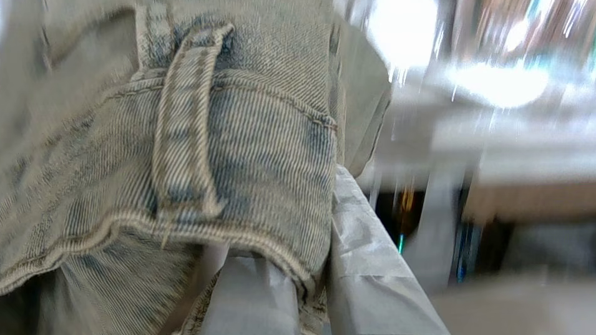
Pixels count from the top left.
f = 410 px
**what depth is the point at (548, 30) at
Roughly is fine. Don't use digits.**
five hundred fifty-three millimetres

**Give me the depth of the point at (514, 65). Roughly is fine. Don't use digits.**
five hundred fifty-eight millimetres

**Work out how far the point at (503, 10) is from the camera's viewpoint. Roughly is fine. Don't use digits.**
five hundred twenty-four millimetres

**Can you tell how far the point at (568, 52) is from the camera? Roughly is fine. Don't use digits.**
five hundred seventy-six millimetres

**does the camera sit more than 400 millimetres from the point at (582, 50)**
yes

**Checking: how far is the point at (455, 78) from my camera right now? Roughly is fine. Don't use digits.**
five hundred fifty-seven millimetres

